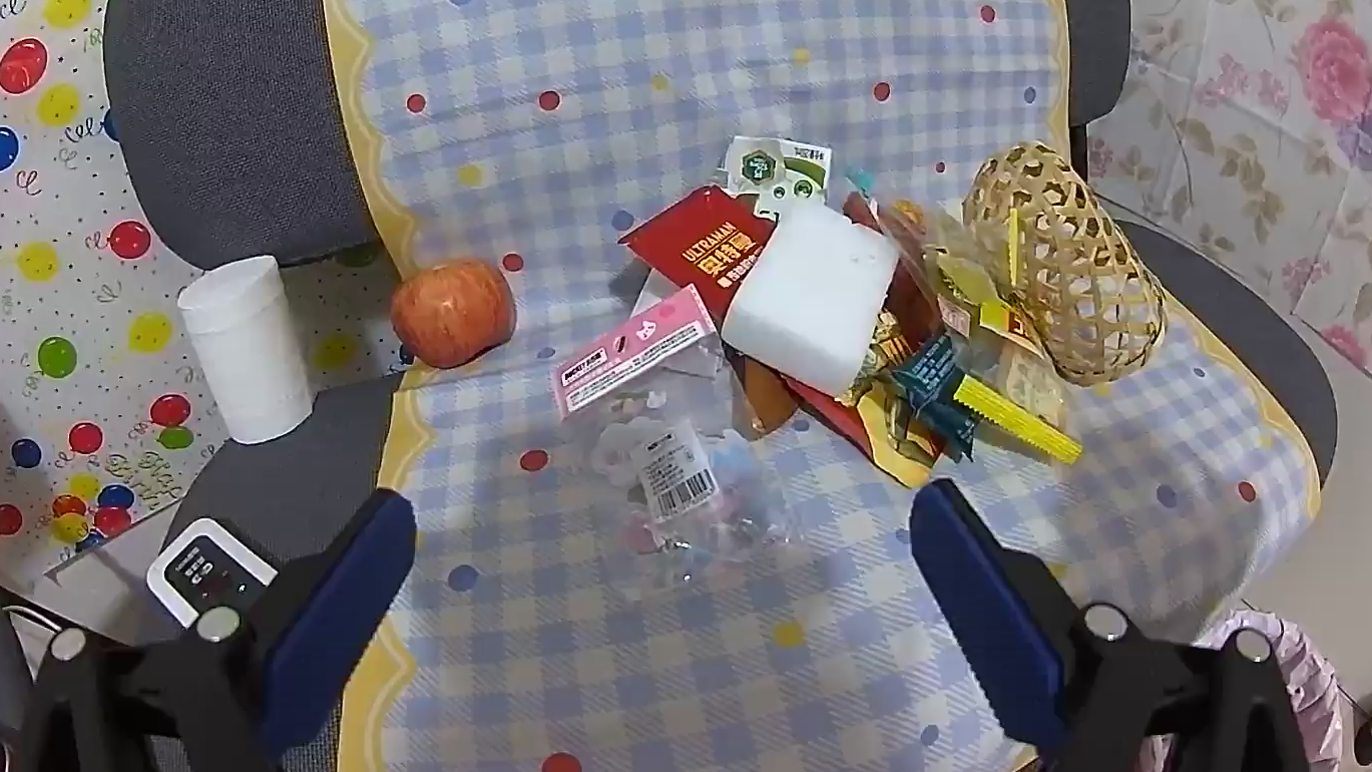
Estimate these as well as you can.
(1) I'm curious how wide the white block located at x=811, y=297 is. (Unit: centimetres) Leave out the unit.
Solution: 6.7
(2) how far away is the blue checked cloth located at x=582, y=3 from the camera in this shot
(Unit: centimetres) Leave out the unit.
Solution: 33.7
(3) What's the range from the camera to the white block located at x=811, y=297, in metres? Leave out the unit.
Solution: 0.294
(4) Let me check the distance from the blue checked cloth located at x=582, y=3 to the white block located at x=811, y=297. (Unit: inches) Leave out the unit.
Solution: 8.7
